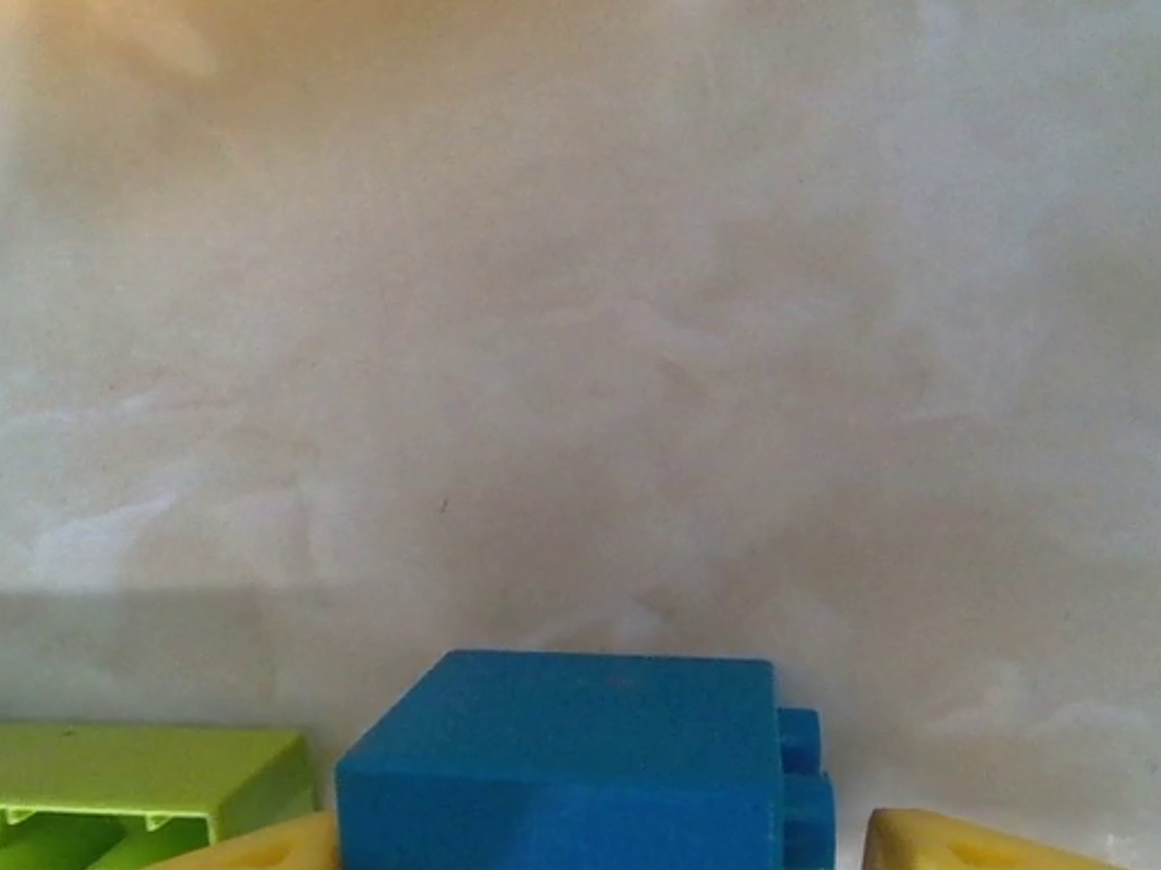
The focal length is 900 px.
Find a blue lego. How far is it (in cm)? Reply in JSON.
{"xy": [589, 837], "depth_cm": 7.4}
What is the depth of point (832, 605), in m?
0.100
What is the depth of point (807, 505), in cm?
9.9
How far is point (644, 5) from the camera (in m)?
0.092
